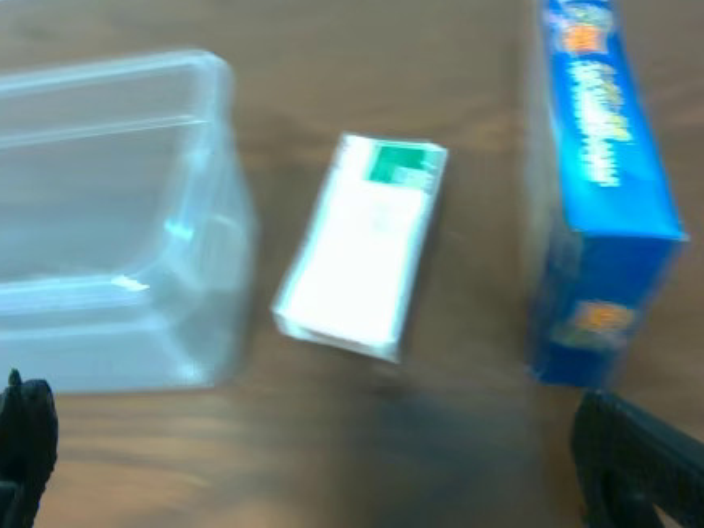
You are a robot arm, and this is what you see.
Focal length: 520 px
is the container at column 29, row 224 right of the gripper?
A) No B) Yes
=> A) No
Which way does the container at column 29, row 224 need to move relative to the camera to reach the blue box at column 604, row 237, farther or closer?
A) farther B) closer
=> B) closer
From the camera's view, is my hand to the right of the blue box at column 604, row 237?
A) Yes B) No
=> B) No
